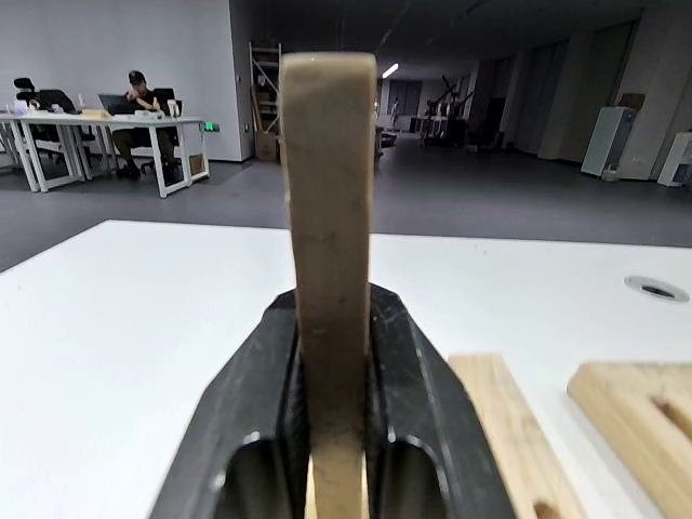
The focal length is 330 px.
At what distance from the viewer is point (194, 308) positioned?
0.941ft

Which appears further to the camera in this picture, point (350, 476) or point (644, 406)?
point (644, 406)

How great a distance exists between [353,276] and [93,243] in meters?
0.456

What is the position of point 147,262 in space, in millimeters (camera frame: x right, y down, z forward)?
(-218, -16, 362)

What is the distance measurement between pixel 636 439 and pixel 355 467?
0.177 metres

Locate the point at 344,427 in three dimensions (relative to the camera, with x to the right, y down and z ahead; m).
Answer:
(0.000, 0.033, 0.071)

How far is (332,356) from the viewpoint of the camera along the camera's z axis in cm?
6.4

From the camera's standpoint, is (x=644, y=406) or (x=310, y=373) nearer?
(x=310, y=373)

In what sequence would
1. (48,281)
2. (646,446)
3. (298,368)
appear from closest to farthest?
(298,368) < (646,446) < (48,281)

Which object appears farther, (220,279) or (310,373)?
(220,279)

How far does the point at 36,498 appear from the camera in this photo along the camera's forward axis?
0.478 ft

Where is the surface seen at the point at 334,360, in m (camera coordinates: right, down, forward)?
(-0.002, 0.017, 0.064)

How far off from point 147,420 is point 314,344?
7.00 inches

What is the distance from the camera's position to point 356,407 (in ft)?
0.225

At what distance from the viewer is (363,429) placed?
71 mm

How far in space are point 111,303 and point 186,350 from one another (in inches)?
4.13

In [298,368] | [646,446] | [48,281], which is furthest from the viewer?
[48,281]

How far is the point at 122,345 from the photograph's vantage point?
9.46 inches

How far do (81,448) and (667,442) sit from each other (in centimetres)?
29.4

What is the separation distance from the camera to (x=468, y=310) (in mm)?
306

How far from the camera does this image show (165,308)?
0.285m

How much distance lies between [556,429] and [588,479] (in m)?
0.029

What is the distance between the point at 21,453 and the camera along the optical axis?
0.164 meters
